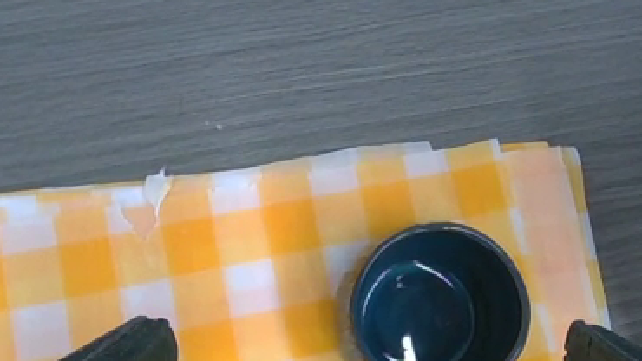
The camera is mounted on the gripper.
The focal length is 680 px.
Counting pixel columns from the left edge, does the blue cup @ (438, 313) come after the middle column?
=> yes
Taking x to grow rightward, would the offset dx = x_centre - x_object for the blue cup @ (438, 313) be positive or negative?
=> negative
